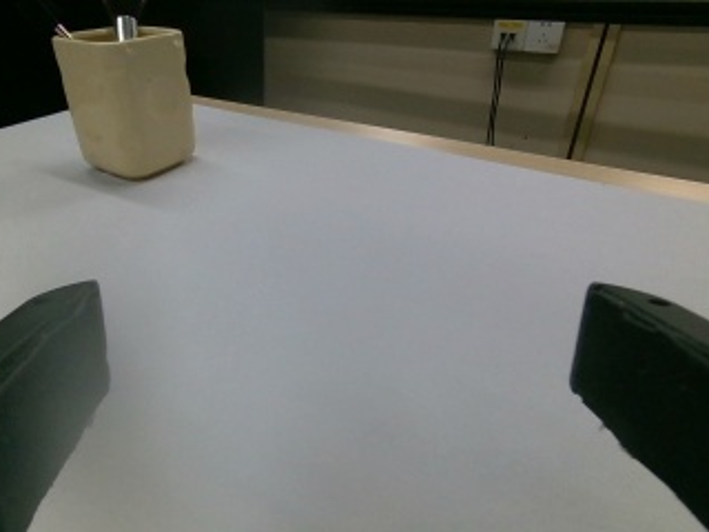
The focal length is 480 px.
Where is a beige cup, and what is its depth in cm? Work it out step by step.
Location: (127, 87)
Edge pixels: (118, 42), (137, 178)
Size in pixels = sqrt((137 - 118)^2 + (178 - 42)^2) = 137 px
Physical size ≈ 10.3 cm
Distance from the camera = focal length * physical size / size in pixels = 480 * 10.3 / 137 = 36.1 cm
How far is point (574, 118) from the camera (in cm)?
129.6
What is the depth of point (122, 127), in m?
0.374
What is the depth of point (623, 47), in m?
1.176
